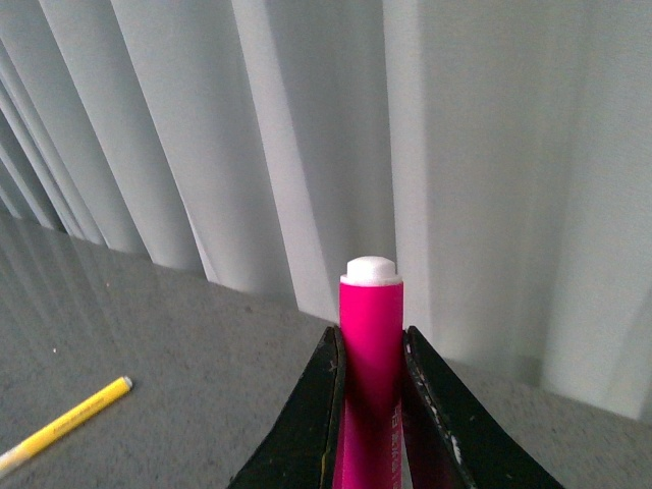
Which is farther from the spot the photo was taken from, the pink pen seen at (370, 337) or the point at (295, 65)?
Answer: the point at (295, 65)
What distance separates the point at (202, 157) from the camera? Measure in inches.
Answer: 18.3 in
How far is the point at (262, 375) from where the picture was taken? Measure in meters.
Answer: 0.412 m
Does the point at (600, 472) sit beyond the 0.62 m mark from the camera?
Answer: no
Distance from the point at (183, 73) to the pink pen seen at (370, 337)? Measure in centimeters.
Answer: 41.5 cm
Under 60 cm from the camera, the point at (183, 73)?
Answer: yes
